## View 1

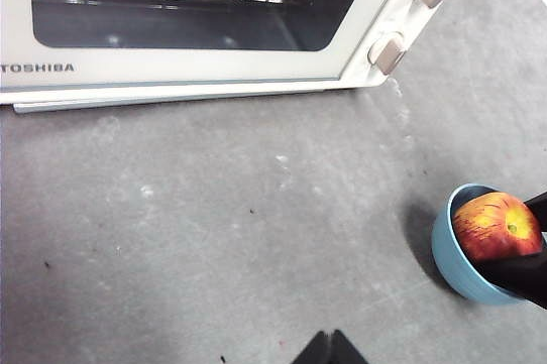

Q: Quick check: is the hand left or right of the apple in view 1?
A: left
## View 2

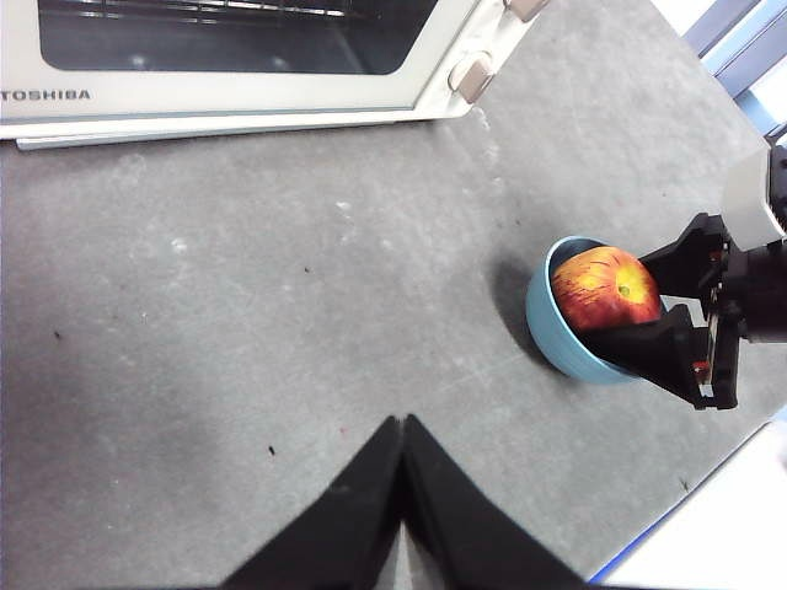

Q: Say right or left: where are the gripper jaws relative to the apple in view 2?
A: left
